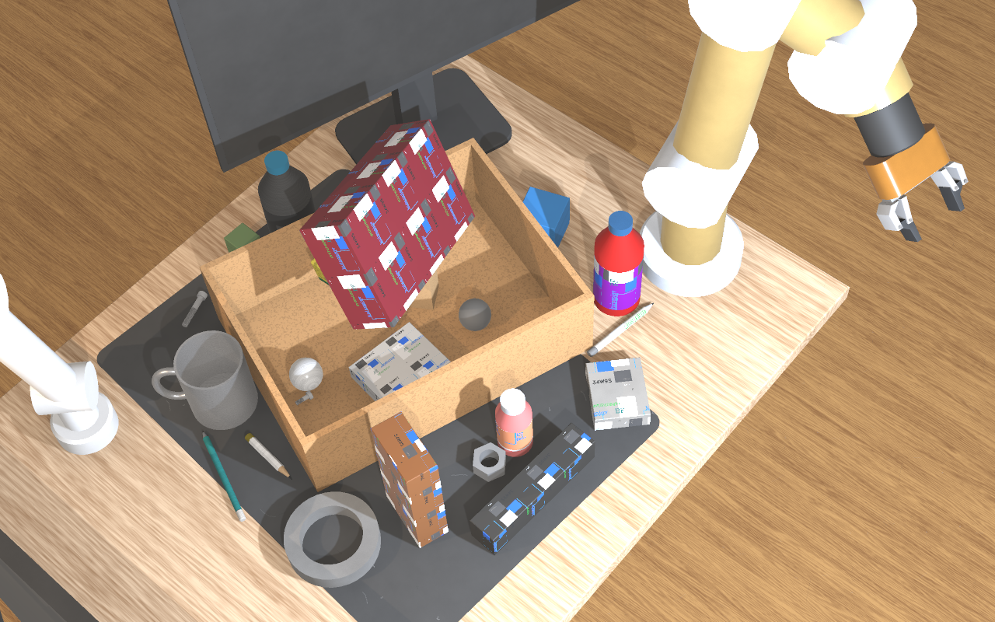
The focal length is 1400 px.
Query: What is the depth value of the pen at (224, 477)? Answer in cm.
Result: The pen at (224, 477) sits about 173 cm away.
Query: The spot at pixel (236, 89) and the spot at pixel (919, 483): which one is nearer to the camera?
Result: The spot at pixel (236, 89) is nearer the lens.
Query: Depth estimate for the box at (410, 479), please. Answer in cm.
Result: Somewhere near 154 cm.
Query: How far is the pen at (224, 477) located from the box at (410, 479)? Answer in cm.
Result: Just about 31 cm.
